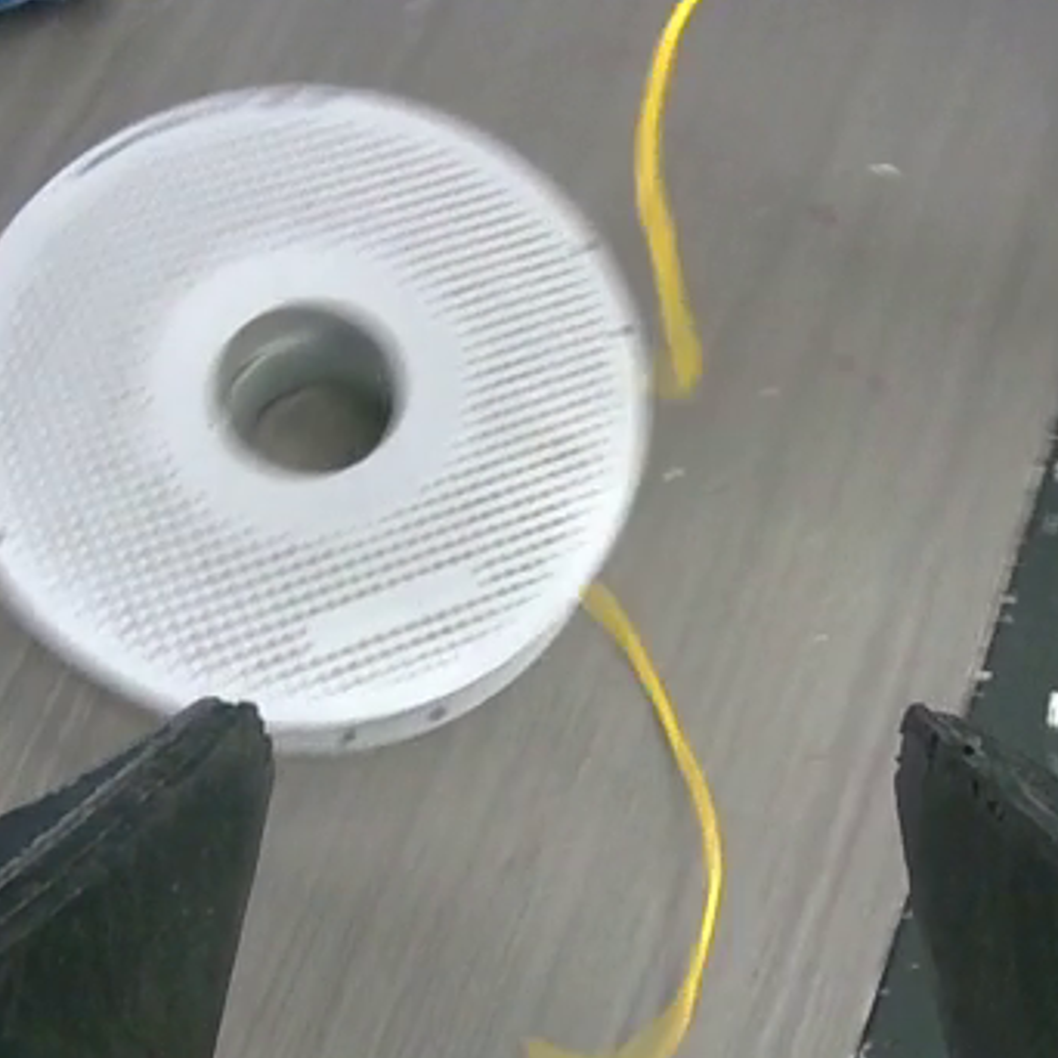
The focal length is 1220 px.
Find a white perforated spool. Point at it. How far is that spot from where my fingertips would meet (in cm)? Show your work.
Where the fingertips would meet: at (578, 727), depth ~ 14.9 cm
White perforated spool: at (366, 601), depth ~ 33.9 cm
Forward = object depth - fingertip depth = 33.9 - 14.9 = 19.0 cm
Right of the fingertips ~ -6.3 cm
Down from the fingertips ~ -1.2 cm
Total distance = sqrt(forward**2 + right**2 + down**2) = sqrt(19.0**2 + (-6.3)**2 + (-1.2)**2) = 20.1 cm
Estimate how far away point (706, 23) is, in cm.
48.4
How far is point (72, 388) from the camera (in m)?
0.34
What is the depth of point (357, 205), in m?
0.37
